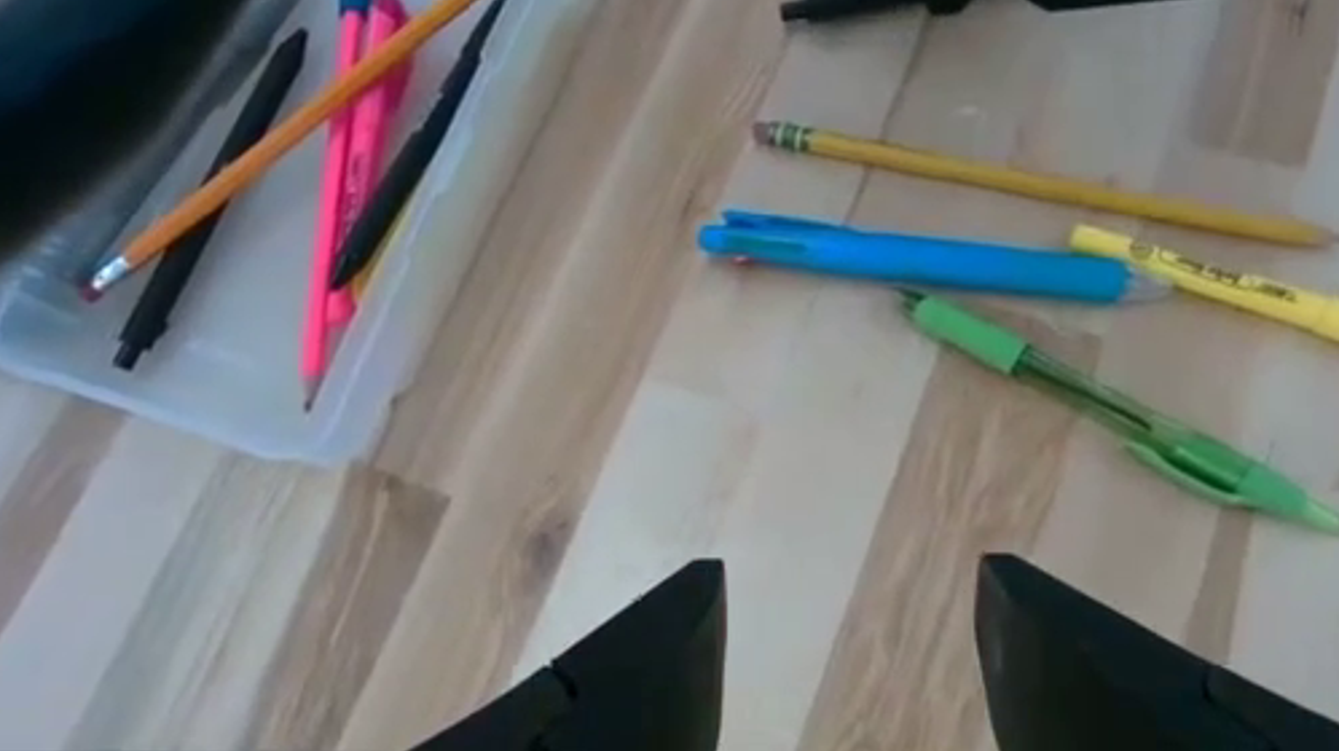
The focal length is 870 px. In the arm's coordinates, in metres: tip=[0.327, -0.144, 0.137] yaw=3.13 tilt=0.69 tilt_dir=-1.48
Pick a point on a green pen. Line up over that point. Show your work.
Green pen: pixel (1122, 419)
Spot straight below the gripper: (859, 683)
Error right in the image ≈ 0.078 m
Error up in the image ≈ 0.073 m
Image right, in the arm's axes = (cos(yaw), sin(yaw)) = (cos(3.13), sin(3.13)) = (-1.000, 0.012)
Image up, in the arm's axes = (-sin(yaw), cos(yaw)) = (-0.012, -1.000)
Move = error right × image right + error up × image up = 0.078 × (-1.000, 0.012) + 0.073 × (-0.012, -1.000) = (-0.079, -0.072) m
New position = tip + move = (0.327, -0.144) + (-0.079, -0.072) = (0.248, -0.216) m
Distance to move = √((-0.079)² + (-0.072)²) = 0.107 m
Lined up to begin with (within 0.02 m)? 0.107 ≥ 0.02, so no
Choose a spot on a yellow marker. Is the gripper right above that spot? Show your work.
Yellow marker: pixel (1321, 312)
Spot straight below the gripper: (859, 683)
Error right in the image ≈ 0.137 m
Error up in the image ≈ 0.102 m
Image right, in the arm's axes = (cos(yaw), sin(yaw)) = (cos(3.13), sin(3.13)) = (-1.000, 0.012)
Image up, in the arm's axes = (-sin(yaw), cos(yaw)) = (-0.012, -1.000)
Move = error right × image right + error up × image up = 0.137 × (-1.000, 0.012) + 0.102 × (-0.012, -1.000) = (-0.138, -0.100) m
New position = tip + move = (0.327, -0.144) + (-0.138, -0.100) = (0.189, -0.244) m
Distance to move = √((-0.138)² + (-0.100)²) = 0.170 m
Lined up (within 0.02 m)? 0.170 ≥ 0.02, so no
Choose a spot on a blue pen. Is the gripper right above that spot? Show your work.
Blue pen: pixel (919, 261)
Spot straight below the gripper: (859, 683)
Error right in the image ≈ 0.023 m
Error up in the image ≈ 0.126 m
Image right, in the arm's axes = (cos(yaw), sin(yaw)) = (cos(3.13), sin(3.13)) = (-1.000, 0.012)
Image up, in the arm's axes = (-sin(yaw), cos(yaw)) = (-0.012, -1.000)
Move = error right × image right + error up × image up = 0.023 × (-1.000, 0.012) + 0.126 × (-0.012, -1.000) = (-0.025, -0.126) m
New position = tip + move = (0.327, -0.144) + (-0.025, -0.126) = (0.302, -0.270) m
Distance to move = √((-0.025)² + (-0.126)²) = 0.128 m
Lined up (within 0.02 m)? 0.128 ≥ 0.02, so no
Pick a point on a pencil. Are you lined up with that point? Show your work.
Pencil: pixel (1039, 186)
Spot straight below the gripper: (859, 683)
Error right in the image ≈ 0.062 m
Error up in the image ≈ 0.153 m
Image right, in the arm's axes = (cos(yaw), sin(yaw)) = (cos(3.13), sin(3.13)) = (-1.000, 0.012)
Image up, in the arm's axes = (-sin(yaw), cos(yaw)) = (-0.012, -1.000)
Move = error right × image right + error up × image up = 0.062 × (-1.000, 0.012) + 0.153 × (-0.012, -1.000) = (-0.064, -0.152) m
New position = tip + move = (0.327, -0.144) + (-0.064, -0.152) = (0.263, -0.296) m
Distance to move = √((-0.064)² + (-0.152)²) = 0.165 m
Lined up (within 0.02 m)? 0.165 ≥ 0.02, so no
